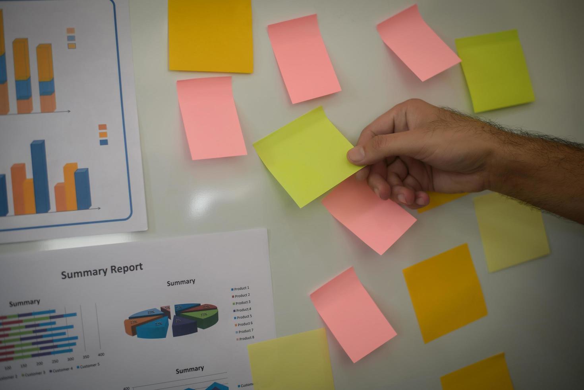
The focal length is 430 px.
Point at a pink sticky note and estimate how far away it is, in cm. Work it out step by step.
Location: (356, 321)
Endpoints: (329, 281), (374, 348)
Span in pixels = √((374 - 329)² + (348 - 281)²) = 81 px
Physical span ≈ 7.7 cm
Depth = focal length · physical span / span in pixels = 430 · 7.7 / 81 = 40.9 cm
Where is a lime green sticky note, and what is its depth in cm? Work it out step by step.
Location: (307, 156)
Endpoints: (253, 145), (360, 166)
Span in pixels = √((360 - 253)² + (166 - 145)²) = 109 px
Physical span ≈ 9.8 cm
Depth = focal length · physical span / span in pixels = 430 · 9.8 / 109 = 38.7 cm
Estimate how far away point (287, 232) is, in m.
0.40
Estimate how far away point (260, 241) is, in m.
0.39
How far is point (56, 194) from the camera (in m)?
0.36
